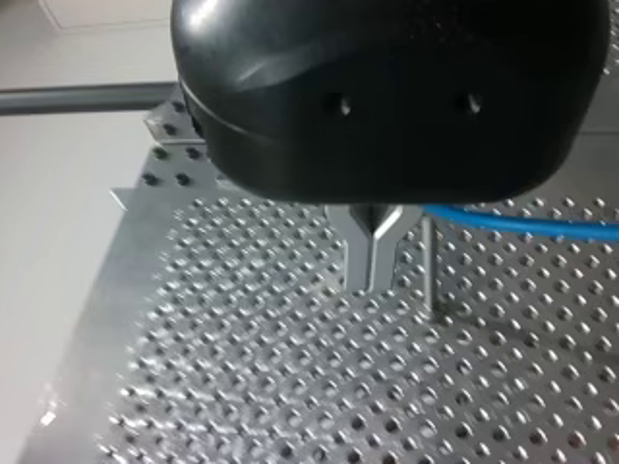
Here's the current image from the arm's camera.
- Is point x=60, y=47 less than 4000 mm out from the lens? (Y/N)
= Y
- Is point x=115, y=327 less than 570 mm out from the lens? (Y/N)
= Y
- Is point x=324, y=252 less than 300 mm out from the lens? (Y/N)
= N
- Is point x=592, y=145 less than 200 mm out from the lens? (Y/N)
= N
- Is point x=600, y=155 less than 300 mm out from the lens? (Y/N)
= N
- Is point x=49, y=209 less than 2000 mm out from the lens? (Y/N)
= Y
